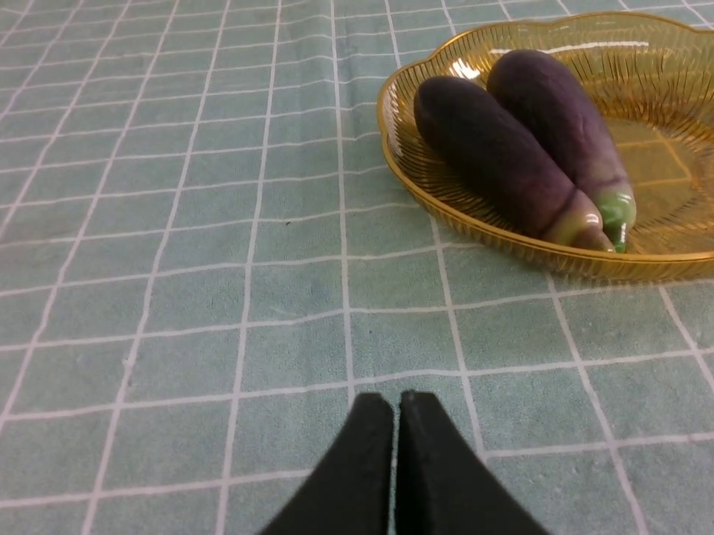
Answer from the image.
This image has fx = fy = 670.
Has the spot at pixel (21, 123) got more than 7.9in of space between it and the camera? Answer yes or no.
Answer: yes
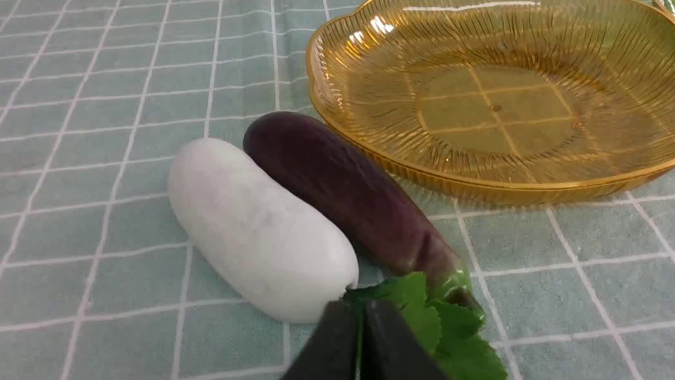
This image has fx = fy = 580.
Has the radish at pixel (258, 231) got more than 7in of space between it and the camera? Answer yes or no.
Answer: yes
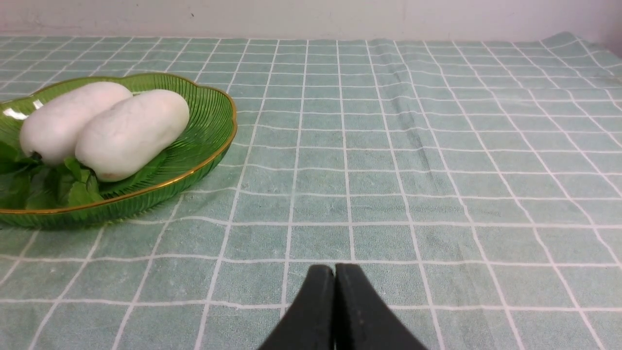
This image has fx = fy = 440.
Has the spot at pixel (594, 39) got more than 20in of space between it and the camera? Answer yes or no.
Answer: yes
